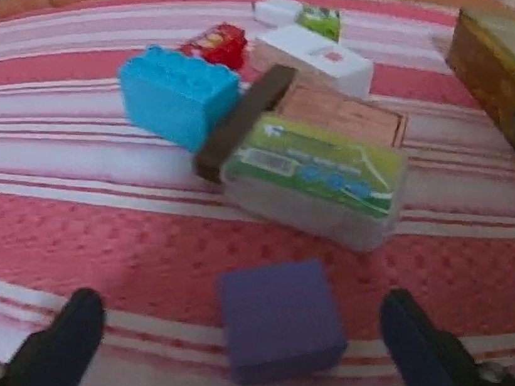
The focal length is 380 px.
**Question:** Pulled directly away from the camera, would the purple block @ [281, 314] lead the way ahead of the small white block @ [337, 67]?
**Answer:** no

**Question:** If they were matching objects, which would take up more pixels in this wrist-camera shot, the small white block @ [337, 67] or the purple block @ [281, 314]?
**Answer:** the purple block

